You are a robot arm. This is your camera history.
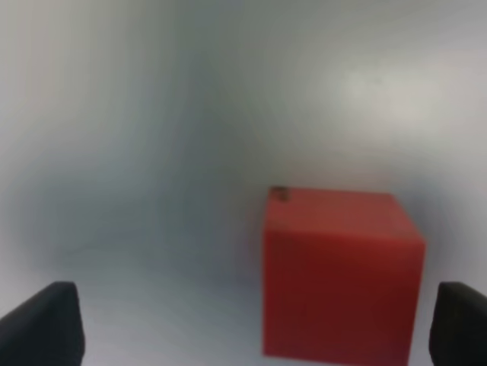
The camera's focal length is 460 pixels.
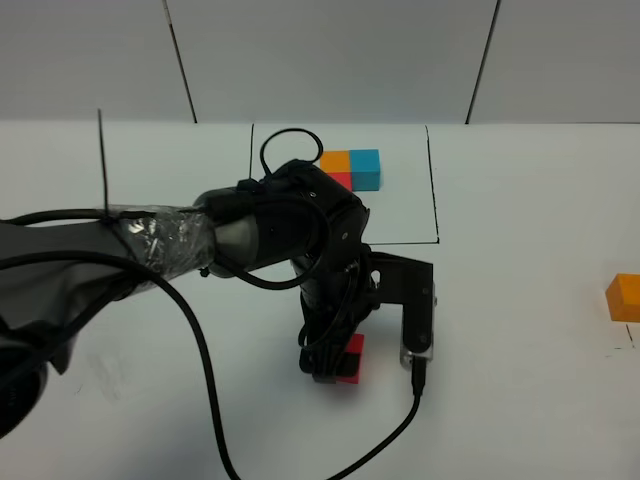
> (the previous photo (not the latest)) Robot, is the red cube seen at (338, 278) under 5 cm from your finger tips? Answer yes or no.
Yes.
